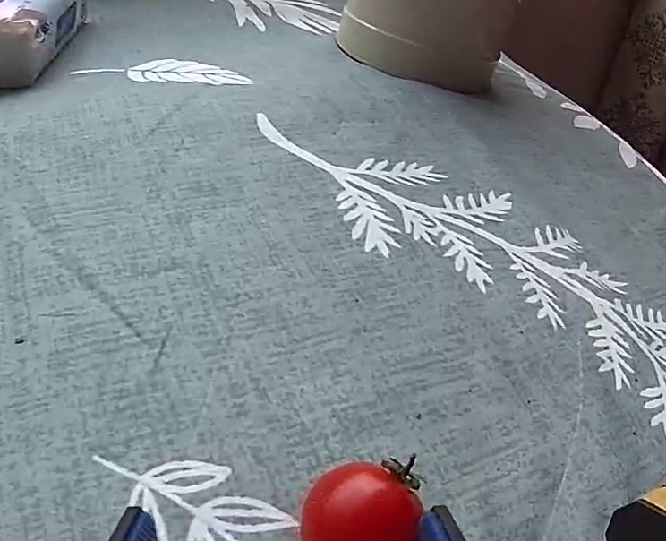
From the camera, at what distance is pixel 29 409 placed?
0.448ft

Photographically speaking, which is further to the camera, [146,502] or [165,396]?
[165,396]

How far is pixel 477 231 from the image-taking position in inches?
9.57

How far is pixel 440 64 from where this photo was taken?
0.372 m

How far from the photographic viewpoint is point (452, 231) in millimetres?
238

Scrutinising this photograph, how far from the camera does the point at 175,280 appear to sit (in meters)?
0.184

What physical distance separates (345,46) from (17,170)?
269 mm

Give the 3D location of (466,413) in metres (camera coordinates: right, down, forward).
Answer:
(0.043, 0.044, 0.168)

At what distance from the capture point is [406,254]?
218 mm

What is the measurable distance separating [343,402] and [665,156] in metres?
0.929

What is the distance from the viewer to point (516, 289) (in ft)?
0.712

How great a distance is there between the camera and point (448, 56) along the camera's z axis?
0.370m

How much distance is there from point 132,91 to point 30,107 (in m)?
0.056

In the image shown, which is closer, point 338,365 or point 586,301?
point 338,365

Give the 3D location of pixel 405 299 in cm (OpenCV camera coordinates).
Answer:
(2.6, 1.0, 20.0)

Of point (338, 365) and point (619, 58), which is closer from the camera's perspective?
point (338, 365)

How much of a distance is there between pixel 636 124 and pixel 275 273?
2.872 feet
